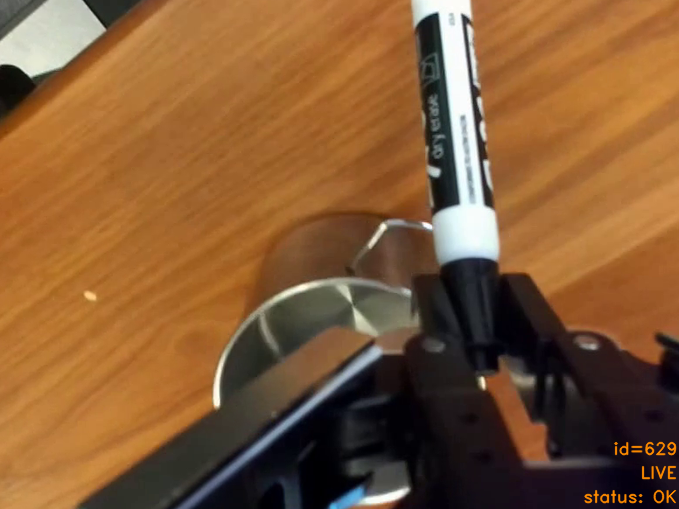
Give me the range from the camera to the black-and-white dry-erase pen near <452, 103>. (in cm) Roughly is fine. 17
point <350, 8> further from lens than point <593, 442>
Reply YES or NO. YES.
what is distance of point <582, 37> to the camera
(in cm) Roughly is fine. 24
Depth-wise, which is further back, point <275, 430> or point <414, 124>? point <414, 124>
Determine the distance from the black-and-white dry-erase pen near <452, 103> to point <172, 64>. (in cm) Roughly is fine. 13
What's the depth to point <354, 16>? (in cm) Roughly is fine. 24
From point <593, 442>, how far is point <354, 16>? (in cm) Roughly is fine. 19
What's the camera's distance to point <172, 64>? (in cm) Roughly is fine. 26
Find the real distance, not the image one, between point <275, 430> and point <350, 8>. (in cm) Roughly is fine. 19
